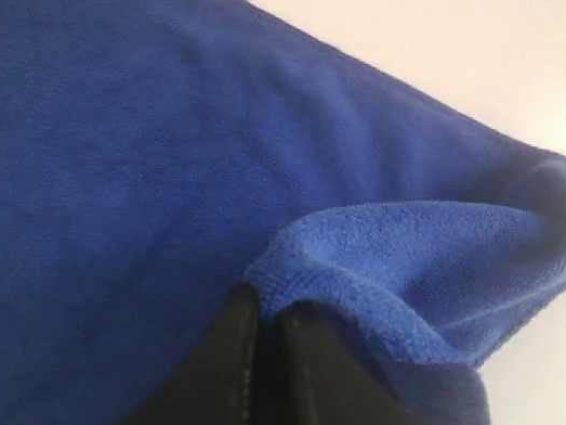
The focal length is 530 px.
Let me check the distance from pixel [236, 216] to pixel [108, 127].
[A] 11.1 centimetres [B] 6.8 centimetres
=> B
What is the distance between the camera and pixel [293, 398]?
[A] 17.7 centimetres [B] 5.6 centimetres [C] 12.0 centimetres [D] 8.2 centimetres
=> D
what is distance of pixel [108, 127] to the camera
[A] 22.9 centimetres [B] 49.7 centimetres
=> A
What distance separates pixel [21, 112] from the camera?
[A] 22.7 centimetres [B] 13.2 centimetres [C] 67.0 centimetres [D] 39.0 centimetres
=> A
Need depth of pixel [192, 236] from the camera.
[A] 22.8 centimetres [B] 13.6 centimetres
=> A
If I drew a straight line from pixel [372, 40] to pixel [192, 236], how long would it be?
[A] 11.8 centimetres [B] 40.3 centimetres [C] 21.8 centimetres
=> A
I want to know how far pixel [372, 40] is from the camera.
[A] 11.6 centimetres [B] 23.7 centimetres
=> B
